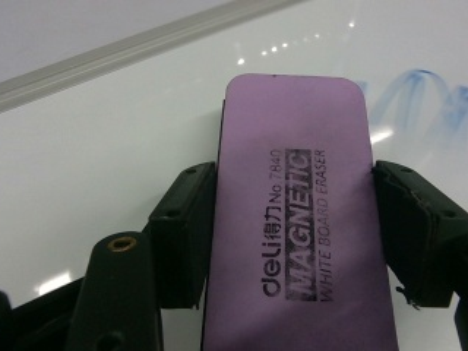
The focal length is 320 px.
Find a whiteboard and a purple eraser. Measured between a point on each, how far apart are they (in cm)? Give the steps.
Whiteboard: pixel (69, 164), depth ≈ 13.6 cm
Purple eraser: pixel (297, 291), depth ≈ 7.6 cm
Difference across the image ≈ 9.8 cm
Depth difference = 13.6 - 7.6 = 6.0 cm
Straight-line distance = sqrt(difference across the image^2 + depth difference^2) = sqrt(9.8^2 + 6.0^2) = 11.5 cm
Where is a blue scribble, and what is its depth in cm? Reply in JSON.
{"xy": [464, 116], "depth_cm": 14.4}
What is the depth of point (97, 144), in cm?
14.0
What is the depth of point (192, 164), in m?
0.135
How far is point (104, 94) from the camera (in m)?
0.151
